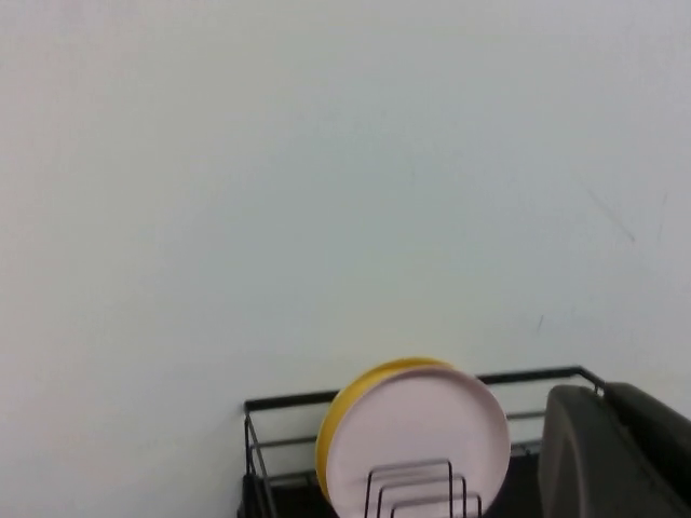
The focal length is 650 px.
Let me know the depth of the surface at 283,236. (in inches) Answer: 26.7 in.
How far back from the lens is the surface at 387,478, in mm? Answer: 692 mm.
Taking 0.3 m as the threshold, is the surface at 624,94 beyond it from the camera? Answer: Yes.
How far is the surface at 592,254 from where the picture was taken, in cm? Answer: 78.0 cm.
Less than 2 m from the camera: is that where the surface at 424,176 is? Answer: Yes.
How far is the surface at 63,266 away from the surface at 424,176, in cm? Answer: 37.5 cm.
